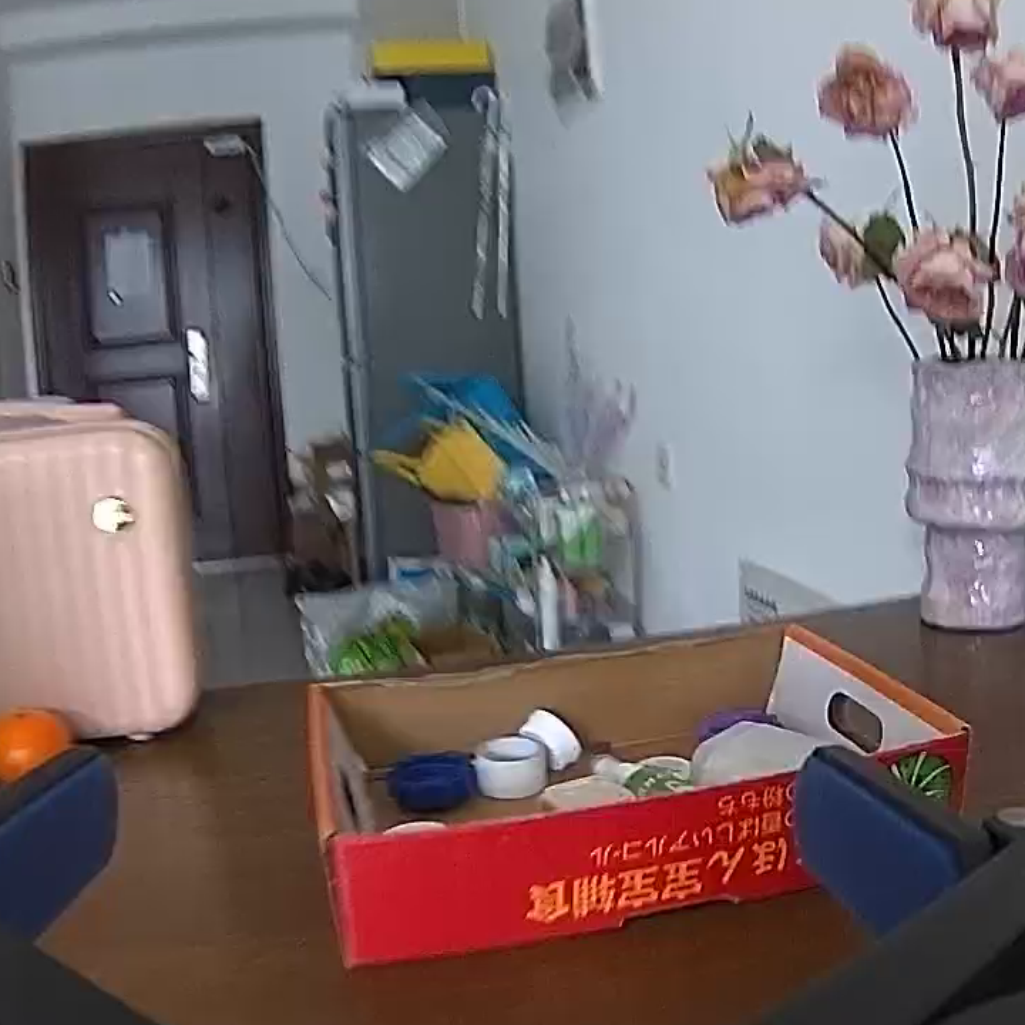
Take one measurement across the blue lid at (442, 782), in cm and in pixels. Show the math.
True size ≈ 5.5 cm
Edge pixels: (387, 789), (477, 779)
Size in the image = √((477 − 387)² + (789 − 779)²) = 91 px
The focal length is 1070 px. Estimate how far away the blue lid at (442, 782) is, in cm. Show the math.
Depth = focal length × true size / size in the image = 1070 × 5.5 / 91 = 64.7 cm
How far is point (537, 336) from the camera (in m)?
3.194
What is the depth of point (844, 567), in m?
1.535
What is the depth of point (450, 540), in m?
3.151
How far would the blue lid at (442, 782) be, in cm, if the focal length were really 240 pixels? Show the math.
Depth = focal length × true size / size in the image = 240 × 5.5 / 91 = 14.5 cm
